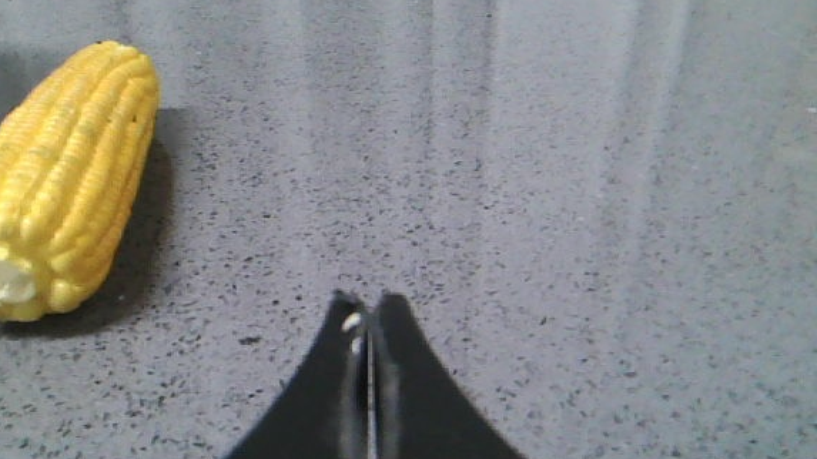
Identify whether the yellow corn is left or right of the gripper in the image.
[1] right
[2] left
2
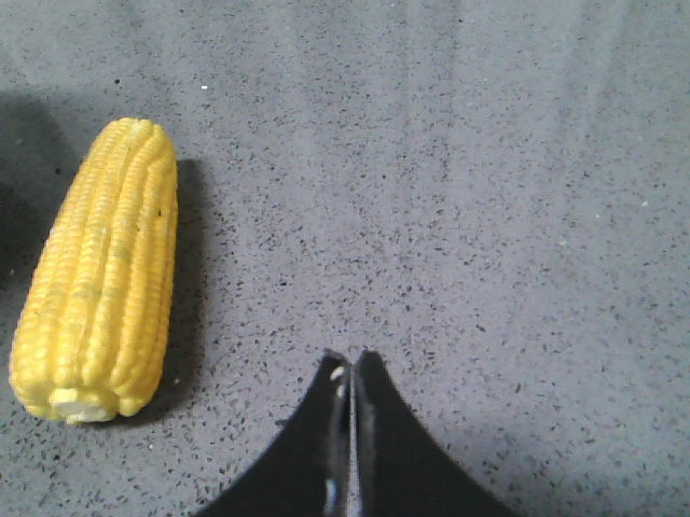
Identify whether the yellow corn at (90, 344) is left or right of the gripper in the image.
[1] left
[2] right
1
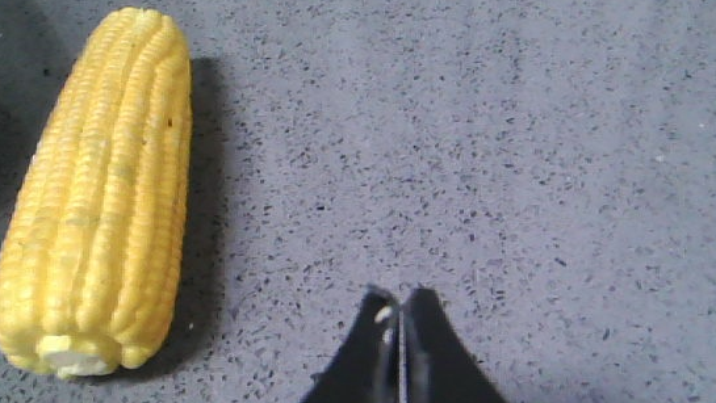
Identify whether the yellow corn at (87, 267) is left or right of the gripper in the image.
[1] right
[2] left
2
